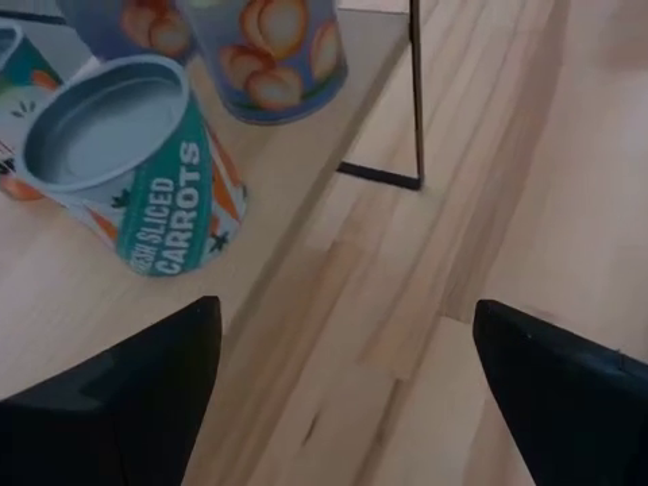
What vertical jog, in the tool frame, puts the fingertips in line with the teal orange-print can near (267, 39)?
[1] up: 7.4cm
[2] down: 7.4cm
[1] up: 7.4cm
Does the teal orange-print can near (267, 39) appear on the right-hand side relative to the gripper?
[1] Yes
[2] No
[2] No
What's the camera's distance to the teal orange-print can near (267, 39)?
[1] 35.1cm
[2] 17.5cm
[3] 8.7cm
[4] 4.4cm
[2] 17.5cm
